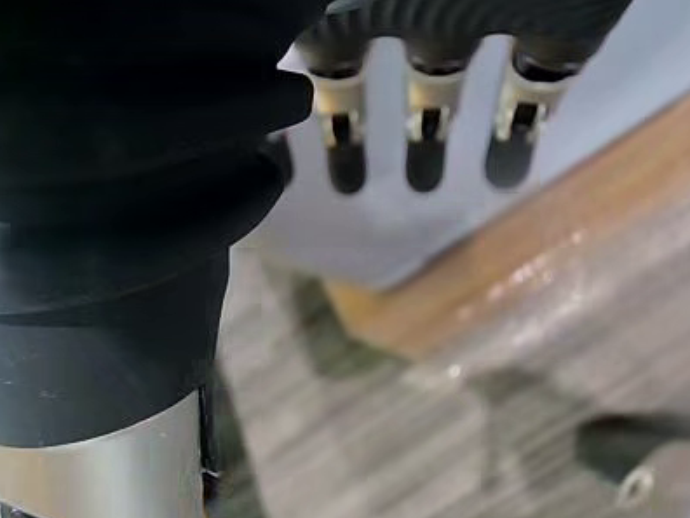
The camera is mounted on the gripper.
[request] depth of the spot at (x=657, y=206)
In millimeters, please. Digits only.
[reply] 566
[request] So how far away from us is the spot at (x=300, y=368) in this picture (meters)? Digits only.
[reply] 0.707
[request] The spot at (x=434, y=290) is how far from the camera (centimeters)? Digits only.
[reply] 56.4
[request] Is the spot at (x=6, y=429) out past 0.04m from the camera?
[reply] yes
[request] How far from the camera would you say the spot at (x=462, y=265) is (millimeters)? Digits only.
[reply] 542
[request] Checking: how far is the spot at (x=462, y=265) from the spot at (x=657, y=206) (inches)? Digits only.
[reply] 9.1
